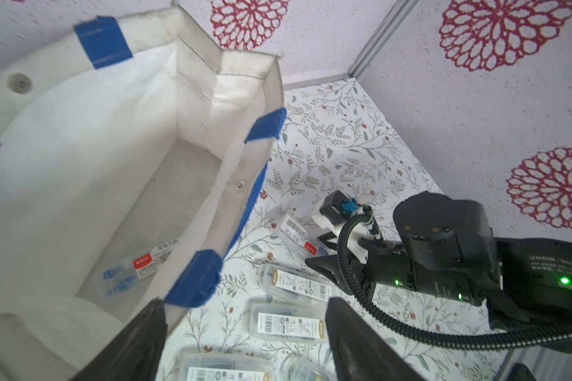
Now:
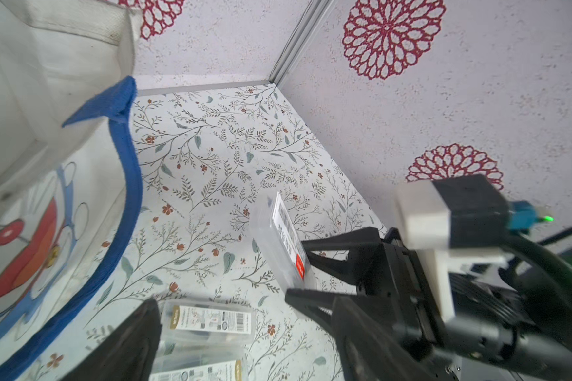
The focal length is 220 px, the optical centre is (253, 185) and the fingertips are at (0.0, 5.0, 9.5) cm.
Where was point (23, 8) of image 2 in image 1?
[218, 64]
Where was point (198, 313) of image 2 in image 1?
[290, 278]
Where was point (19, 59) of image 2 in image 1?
[197, 91]
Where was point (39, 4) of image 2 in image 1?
[227, 61]
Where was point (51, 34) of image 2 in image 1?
[227, 76]
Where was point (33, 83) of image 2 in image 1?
[201, 105]
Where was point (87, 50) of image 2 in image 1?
[242, 83]
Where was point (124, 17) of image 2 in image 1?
[273, 61]
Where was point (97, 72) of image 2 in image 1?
[243, 96]
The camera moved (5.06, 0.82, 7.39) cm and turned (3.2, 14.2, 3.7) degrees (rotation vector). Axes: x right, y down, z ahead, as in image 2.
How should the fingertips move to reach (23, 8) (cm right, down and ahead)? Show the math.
In image 1: (218, 64)
Lens distortion: small
With the camera's turn undone = (218, 64) rotated by (-3.2, -14.2, -3.7) degrees = (153, 75)
Parallax in x = 153 − 23 = 130 px
Pixels from centre = 153 − 253 = -100 px
Depth = (focal length × move right − pixels from centre × move ahead) / parallax = (220 × 5.06 − (-100) × 7.39) / 130 = (1113.2 − (-739)) / 130 = 1852.2 / 130 = 14.2 cm
Right of the camera ≈ -14.9 cm
Down from the camera ≈ -10.8 cm
Offset = (right, down, depth) − fingertips = (-14.9, -10.8, 14.2) − (0.0, 5.0, 9.5) = (-14.9, -15.8, 4.7) cm
Between the fingers? no
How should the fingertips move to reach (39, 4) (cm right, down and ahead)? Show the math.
In image 1: (227, 61)
Lens distortion: small
With the camera's turn undone = (227, 61) rotated by (-3.2, -14.2, -3.7) degrees = (162, 73)
Parallax in x = 162 − 39 = 123 px
Pixels from centre = 162 − 253 = -91 px
Depth = (focal length × move right − pixels from centre × move ahead) / parallax = (220 × 5.06 − (-91) × 7.39) / 123 = (1113.2 − (-672.49)) / 123 = 1785.69 / 123 = 14.5 cm
Right of the camera ≈ -14.1 cm
Down from the camera ≈ -11.3 cm
Offset = (right, down, depth) − fingertips = (-14.1, -11.3, 14.5) − (0.0, 5.0, 9.5) = (-14.1, -16.3, 5.0) cm
Between the fingers? no
